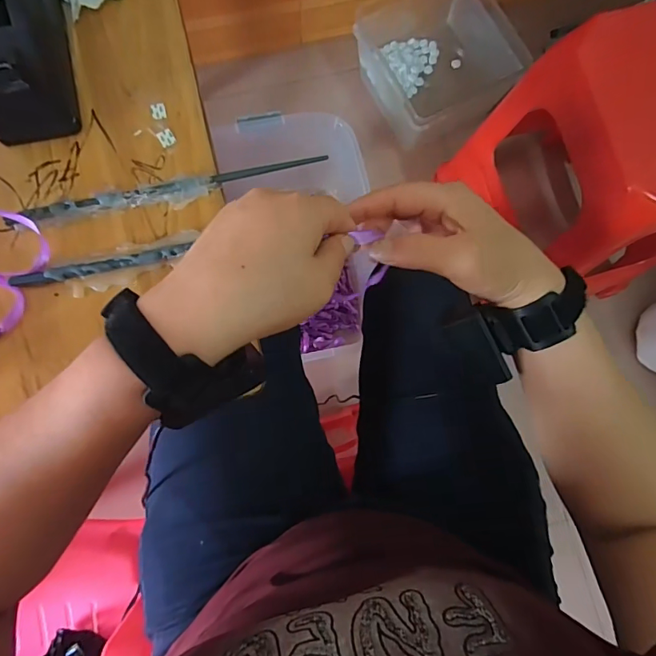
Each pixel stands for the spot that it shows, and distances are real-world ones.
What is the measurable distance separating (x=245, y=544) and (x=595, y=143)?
2.373ft

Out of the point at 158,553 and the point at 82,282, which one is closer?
the point at 82,282

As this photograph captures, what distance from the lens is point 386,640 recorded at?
22.6cm

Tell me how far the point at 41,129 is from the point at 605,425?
1.495ft

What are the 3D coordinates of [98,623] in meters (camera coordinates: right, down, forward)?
(-0.350, 0.452, 0.676)

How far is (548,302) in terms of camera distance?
0.308 m

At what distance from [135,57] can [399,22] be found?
38.98 inches

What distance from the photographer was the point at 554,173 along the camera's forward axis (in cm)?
117.6

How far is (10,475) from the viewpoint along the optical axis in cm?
22.1

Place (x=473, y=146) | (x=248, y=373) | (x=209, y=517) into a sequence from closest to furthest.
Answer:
(x=248, y=373), (x=209, y=517), (x=473, y=146)

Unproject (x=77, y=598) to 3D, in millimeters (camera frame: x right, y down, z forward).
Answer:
(-382, 412, 675)

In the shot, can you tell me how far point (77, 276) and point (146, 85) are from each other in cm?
16.0

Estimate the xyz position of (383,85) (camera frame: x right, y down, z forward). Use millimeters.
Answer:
(131, -572, 1103)

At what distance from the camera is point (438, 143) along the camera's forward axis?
1148mm

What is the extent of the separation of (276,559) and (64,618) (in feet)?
1.722

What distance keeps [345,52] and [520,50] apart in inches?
16.26

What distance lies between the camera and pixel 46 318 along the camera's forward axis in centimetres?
32.5

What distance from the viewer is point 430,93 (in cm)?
117.7

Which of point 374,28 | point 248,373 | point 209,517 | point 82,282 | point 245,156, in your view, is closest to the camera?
point 248,373

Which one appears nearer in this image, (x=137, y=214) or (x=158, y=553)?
(x=137, y=214)

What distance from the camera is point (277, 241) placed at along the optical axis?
0.781 feet

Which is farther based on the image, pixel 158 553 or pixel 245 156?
pixel 245 156

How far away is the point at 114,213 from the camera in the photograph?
34.0 cm
